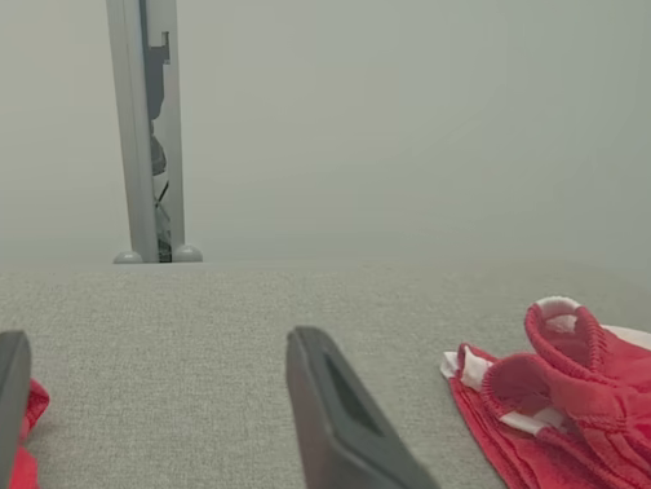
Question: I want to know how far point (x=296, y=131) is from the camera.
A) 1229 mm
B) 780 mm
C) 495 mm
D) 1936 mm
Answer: B

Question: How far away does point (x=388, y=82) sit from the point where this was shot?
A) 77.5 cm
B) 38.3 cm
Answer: A

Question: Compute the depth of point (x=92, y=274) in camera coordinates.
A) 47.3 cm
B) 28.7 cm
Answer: A

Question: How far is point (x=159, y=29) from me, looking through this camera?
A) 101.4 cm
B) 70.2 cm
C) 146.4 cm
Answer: B

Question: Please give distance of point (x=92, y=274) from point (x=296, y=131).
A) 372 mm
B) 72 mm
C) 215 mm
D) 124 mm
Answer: A

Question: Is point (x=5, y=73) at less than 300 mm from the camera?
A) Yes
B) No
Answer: B

